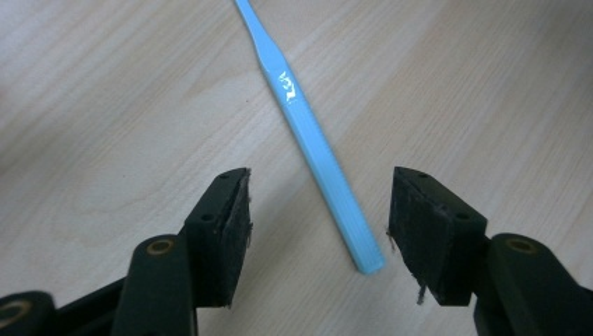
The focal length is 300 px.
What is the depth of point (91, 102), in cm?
13.8
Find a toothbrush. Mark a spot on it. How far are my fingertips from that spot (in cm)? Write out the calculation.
Where the fingertips would meet: pixel (324, 185), depth: about 11.2 cm
Toothbrush: pixel (361, 242), depth: about 13.1 cm
Forward = object depth - fingertip depth = 13.1 - 11.2 = 1.9 cm
Right of the fingertips: about 1.8 cm
Down from the fingertips: about 2.6 cm
Straight-line distance = sqrt(forward^2 + right^2 + down^2) = sqrt(1.9^2 + 1.8^2 + 2.6^2) = 3.7 cm
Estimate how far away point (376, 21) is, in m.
0.161
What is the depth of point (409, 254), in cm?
8.9
